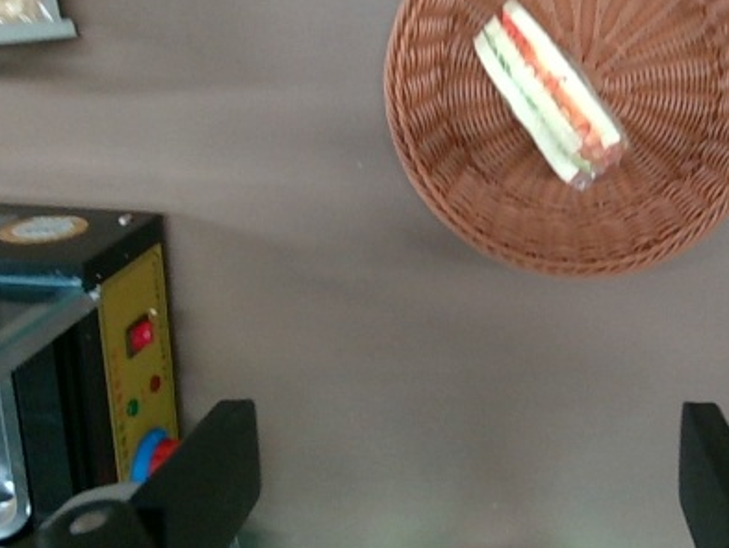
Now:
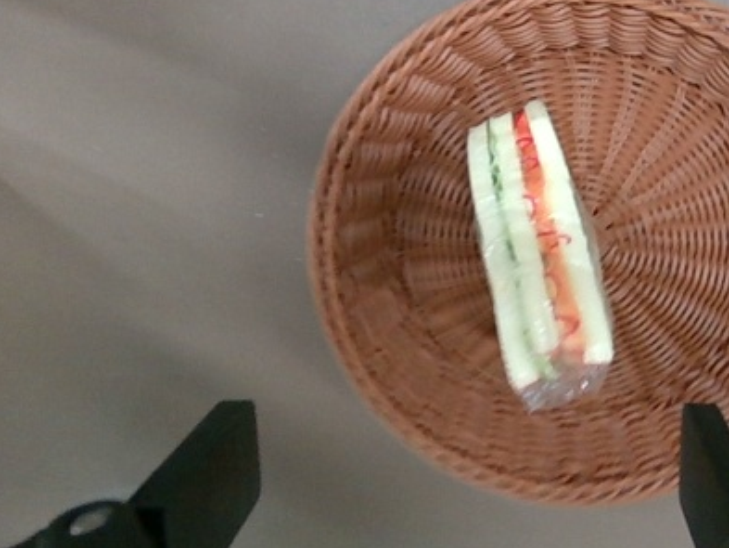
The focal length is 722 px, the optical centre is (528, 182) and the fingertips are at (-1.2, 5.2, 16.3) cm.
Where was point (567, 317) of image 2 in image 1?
[581, 125]
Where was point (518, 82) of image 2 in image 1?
out of view
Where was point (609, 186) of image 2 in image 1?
[584, 35]
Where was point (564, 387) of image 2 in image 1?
[597, 168]
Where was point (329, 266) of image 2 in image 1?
[421, 171]
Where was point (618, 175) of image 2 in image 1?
[587, 25]
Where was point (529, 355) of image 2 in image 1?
[567, 158]
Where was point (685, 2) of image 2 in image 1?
out of view
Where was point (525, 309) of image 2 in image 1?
[553, 132]
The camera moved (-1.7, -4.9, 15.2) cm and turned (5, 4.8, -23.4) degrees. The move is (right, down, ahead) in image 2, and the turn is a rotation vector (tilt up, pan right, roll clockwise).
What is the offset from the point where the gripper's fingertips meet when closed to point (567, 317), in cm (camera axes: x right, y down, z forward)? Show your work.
In image 1: (581, 125)
Lens distortion: small
Corrected for the turn = (581, 125) rotated by (-5, -4.8, 23.4) degrees = (527, 200)
Parallax in y = 200 - 317 = -117 px
Pixels from centre = 200 - 182 = 18 px
Depth = (focal length × move down - pixels from centre × move ahead) / parallax = (722 × (-4.9) - 18 × 15.2) / (-117) = (-3537.8 - 273.6) / (-117) = -3811.4 / (-117) = 32.6 cm
Right of the camera = (x - centre x) × depth / focal length = (567 - 528) × 32.6 / 722 = 1.8 cm
Down from the camera = (y - centre y) × depth / focal length = (317 - 182) × 32.6 / 722 = 6.1 cm
From the fingertips = (right, down, depth) - fingertips = (1.8, 6.1, 32.6) - (-1.2, 5.2, 16.3) = (3.0, 0.9, 16.3) cm
Between the fingers? no
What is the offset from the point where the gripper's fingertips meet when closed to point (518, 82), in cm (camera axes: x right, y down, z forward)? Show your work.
In image 1: out of view, so can't triangulate
Depth by eye ≈ 41.0 cm
Right of the camera = (x - centre x) × depth / focal length = (518 - 528) × 41.0 / 722 = -0.6 cm
Down from the camera = (y - centre y) × depth / focal length = (82 - 182) × 41.0 / 722 = -5.7 cm
From the fingertips = (right, down, depth) - fingertips = (-0.6, -5.7, 41.0) - (-1.2, 5.2, 16.3) = (0.6, -10.9, 24.7) cm
Between the fingers? no
